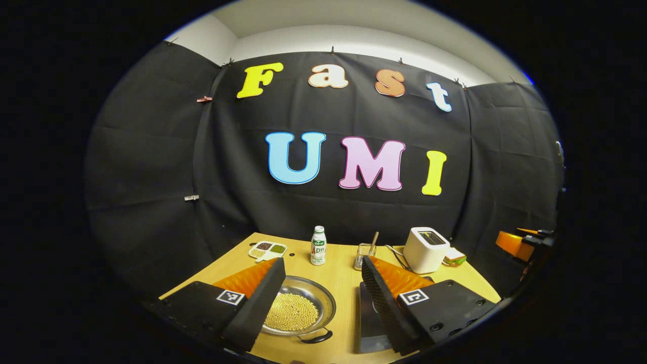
How far away does the surface at 354,188 sit from the point where this was shot? Round it.
87 centimeters
Is the bottle at 317,245 or is the surface at 326,124 the farther one from the camera?
The surface at 326,124
Next: the surface at 389,80 or the counter at 344,276, which is closer to the camera?
The counter at 344,276
Estimate the distance that separates the bottle at 317,245 and the counter at 344,276. Round it.
18 centimeters
